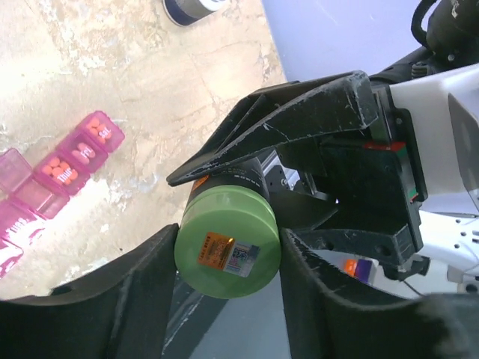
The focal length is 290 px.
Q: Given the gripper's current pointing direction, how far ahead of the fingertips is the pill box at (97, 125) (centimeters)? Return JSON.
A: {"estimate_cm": 15.8}
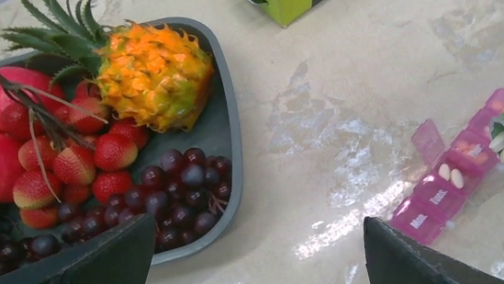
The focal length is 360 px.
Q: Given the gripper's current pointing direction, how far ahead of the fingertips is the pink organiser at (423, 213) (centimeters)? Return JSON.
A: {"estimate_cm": 9.2}
